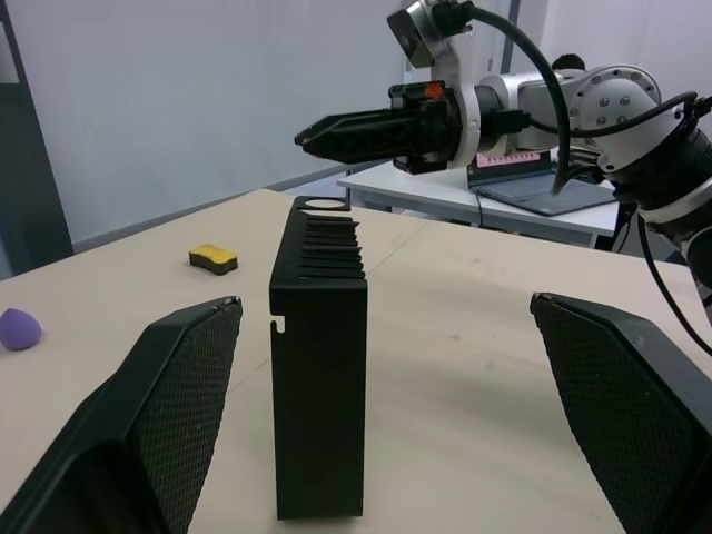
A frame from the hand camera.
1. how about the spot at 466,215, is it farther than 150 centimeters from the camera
no
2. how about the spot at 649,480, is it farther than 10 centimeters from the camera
no
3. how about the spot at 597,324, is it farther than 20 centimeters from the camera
no
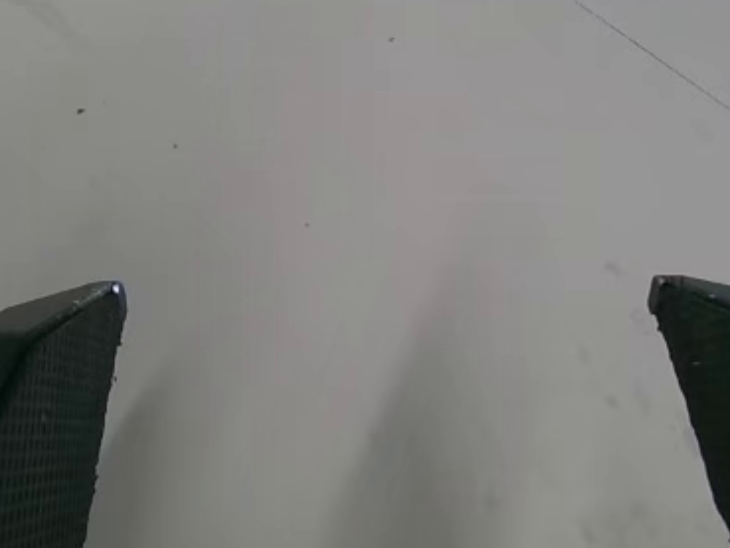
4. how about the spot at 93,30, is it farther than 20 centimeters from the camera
no
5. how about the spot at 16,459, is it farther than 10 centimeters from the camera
no
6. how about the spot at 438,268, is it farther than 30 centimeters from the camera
no
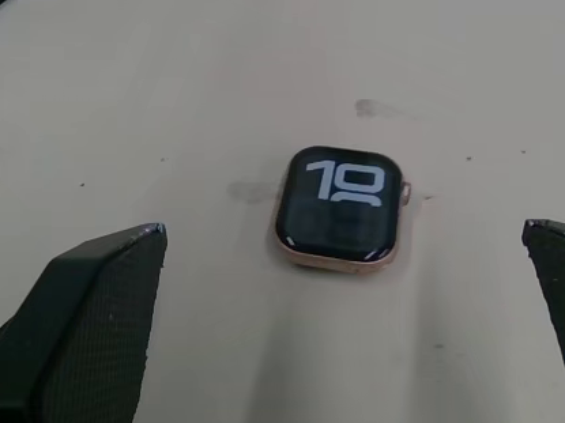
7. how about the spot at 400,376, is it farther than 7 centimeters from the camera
yes
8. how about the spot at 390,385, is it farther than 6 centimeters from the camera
yes
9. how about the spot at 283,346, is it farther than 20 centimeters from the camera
no
